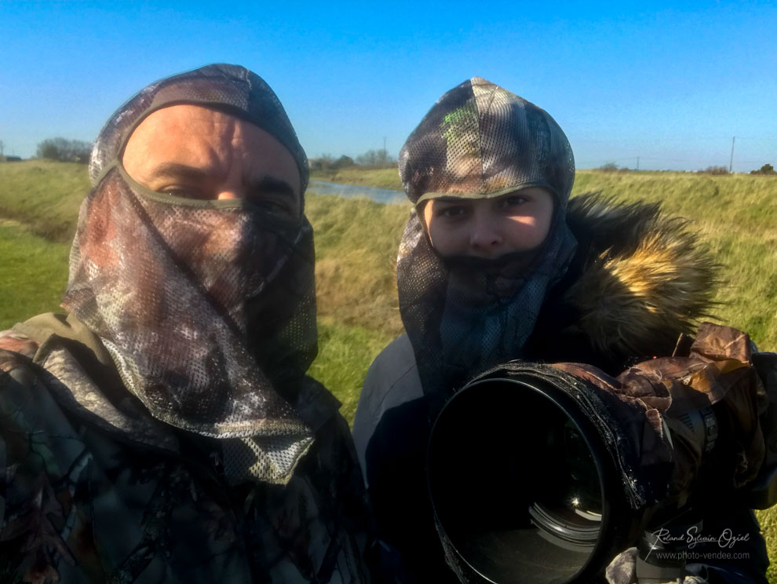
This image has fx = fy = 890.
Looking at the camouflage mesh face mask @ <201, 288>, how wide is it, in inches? 9.6
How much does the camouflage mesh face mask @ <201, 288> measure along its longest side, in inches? 16.2
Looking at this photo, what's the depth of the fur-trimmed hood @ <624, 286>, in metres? 0.993
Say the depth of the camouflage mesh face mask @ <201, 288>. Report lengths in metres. 0.915
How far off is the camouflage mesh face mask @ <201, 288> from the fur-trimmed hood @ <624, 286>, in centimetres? 46.0
